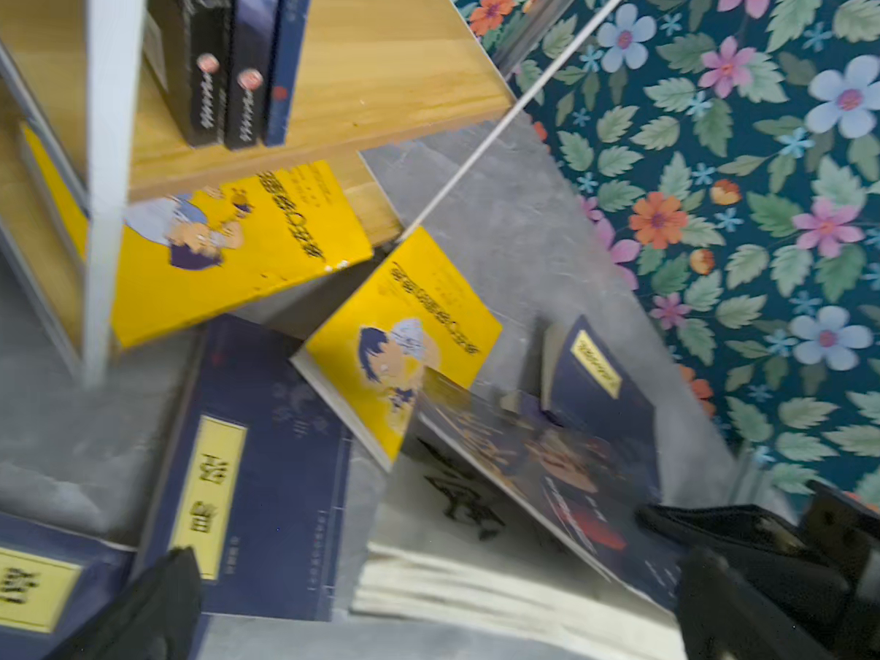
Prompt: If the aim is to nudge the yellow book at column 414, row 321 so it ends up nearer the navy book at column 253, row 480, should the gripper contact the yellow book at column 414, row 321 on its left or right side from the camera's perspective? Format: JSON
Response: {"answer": "right"}

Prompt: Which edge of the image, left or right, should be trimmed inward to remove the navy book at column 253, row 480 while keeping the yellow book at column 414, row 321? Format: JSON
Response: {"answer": "left"}

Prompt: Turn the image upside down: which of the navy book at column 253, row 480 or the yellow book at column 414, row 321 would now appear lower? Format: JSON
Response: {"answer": "the yellow book"}

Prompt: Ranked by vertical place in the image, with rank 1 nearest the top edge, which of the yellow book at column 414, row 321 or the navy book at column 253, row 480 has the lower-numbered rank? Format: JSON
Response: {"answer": "the yellow book"}

